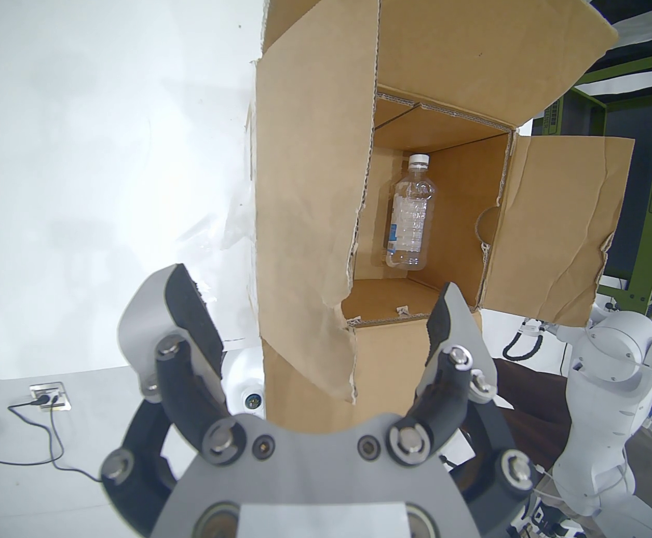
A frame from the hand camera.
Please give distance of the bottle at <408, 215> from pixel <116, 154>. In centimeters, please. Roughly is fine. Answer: 41 cm
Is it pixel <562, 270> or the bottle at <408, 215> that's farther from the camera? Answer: the bottle at <408, 215>
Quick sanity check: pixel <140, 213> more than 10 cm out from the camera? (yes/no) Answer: yes
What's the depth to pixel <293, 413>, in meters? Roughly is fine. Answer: 0.23 m
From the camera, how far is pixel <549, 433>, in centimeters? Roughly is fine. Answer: 70 cm
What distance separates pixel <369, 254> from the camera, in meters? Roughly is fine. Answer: 0.44 m
